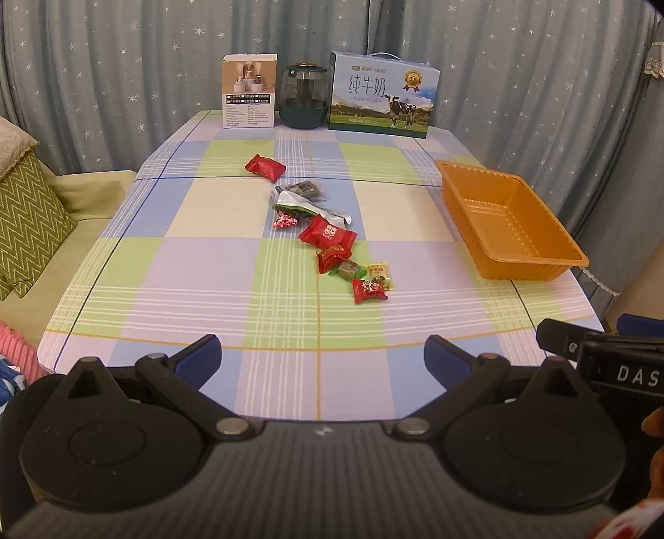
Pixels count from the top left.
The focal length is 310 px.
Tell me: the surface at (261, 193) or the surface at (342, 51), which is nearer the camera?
surface at (261, 193)
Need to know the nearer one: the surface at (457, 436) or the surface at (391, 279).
surface at (457, 436)
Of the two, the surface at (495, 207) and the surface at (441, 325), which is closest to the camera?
surface at (441, 325)
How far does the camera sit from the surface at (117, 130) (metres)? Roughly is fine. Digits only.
0.89
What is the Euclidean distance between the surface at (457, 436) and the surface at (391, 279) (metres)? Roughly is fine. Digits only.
0.34
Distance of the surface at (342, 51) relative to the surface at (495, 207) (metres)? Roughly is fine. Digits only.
0.59
